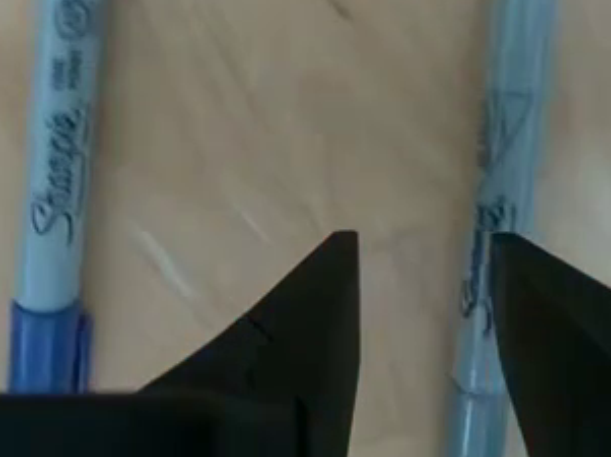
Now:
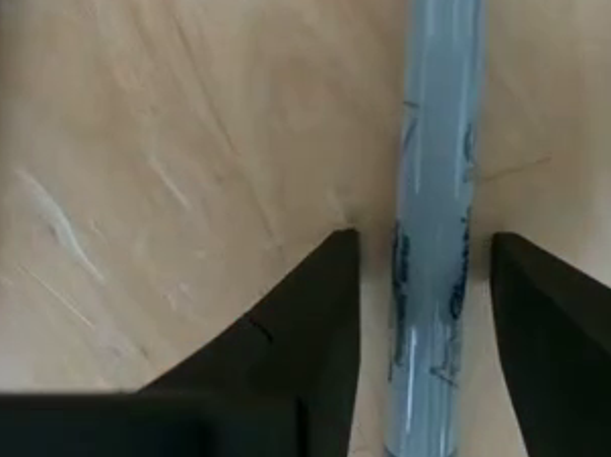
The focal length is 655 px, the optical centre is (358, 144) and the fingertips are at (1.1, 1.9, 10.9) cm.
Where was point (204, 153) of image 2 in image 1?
[273, 191]
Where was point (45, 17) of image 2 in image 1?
[141, 100]
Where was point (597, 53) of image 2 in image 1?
[580, 85]
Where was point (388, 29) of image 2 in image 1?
[412, 83]
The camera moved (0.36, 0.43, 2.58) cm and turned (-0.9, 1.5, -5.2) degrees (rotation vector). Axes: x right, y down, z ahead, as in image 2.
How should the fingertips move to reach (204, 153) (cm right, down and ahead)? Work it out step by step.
Same point in image 1: (273, 191)
Lens distortion: small
Corrected for the turn = (273, 191) rotated by (0.9, -1.5, 5.2) degrees = (252, 172)
Parallax in x = 252 - 204 = 48 px
Pixels from centre = 252 - 358 = -106 px
Depth = (focal length * move right - pixels from centre * move ahead) / parallax = (655 * 0.36 - (-106) * 2.58) / 48 = (235.8 - (-273.48)) / 48 = 509.28 / 48 = 10.6 cm
Right of the camera = (x - centre x) * depth / focal length = (204 - 358) * 10.6 / 655 = -2.5 cm
Down from the camera = (y - centre y) * depth / focal length = (153 - 144) * 10.6 / 655 = 0.1 cm
Offset = (right, down, depth) - fingertips = (-2.5, 0.1, 10.6) - (1.1, 1.9, 10.9) = (-3.6, -1.8, -0.3) cm
Between the fingers? maybe
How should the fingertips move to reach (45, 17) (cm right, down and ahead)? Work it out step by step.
Same point in image 1: (141, 100)
Lens distortion: small
Corrected for the turn = (141, 100) rotated by (0.9, -1.5, 5.2) degrees = (127, 69)
Parallax in x = 127 - 45 = 82 px
Pixels from centre = 127 - 358 = -231 px
Depth = (focal length * move right - pixels from centre * move ahead) / parallax = (655 * 0.36 - (-231) * 2.58) / 82 = (235.8 - (-595.98)) / 82 = 831.78 / 82 = 10.1 cm
Right of the camera = (x - centre x) * depth / focal length = (45 - 358) * 10.1 / 655 = -4.8 cm
Down from the camera = (y - centre y) * depth / focal length = (17 - 144) * 10.1 / 655 = -2.0 cm
Offset = (right, down, depth) - fingertips = (-4.8, -2.0, 10.1) - (1.1, 1.9, 10.9) = (-5.9, -3.9, -0.8) cm
Between the fingers? no
